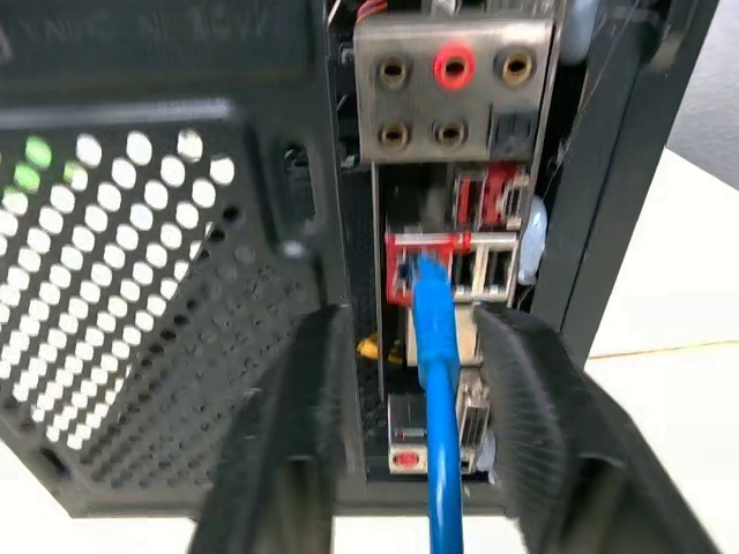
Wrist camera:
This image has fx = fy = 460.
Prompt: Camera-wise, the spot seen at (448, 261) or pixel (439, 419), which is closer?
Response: pixel (439, 419)

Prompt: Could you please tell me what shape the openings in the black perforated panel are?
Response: The openings are rounded, like small ovals or circles.

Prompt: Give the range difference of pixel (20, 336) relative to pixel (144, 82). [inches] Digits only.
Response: 1.6

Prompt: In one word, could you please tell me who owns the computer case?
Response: Unknown

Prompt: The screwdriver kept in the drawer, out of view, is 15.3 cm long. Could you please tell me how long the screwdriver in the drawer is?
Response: 15.3 cm long

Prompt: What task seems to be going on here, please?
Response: A blue cable seems to be getting plugged into or unplugged from a port on a computer.

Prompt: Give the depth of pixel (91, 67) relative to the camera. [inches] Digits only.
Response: 3.6

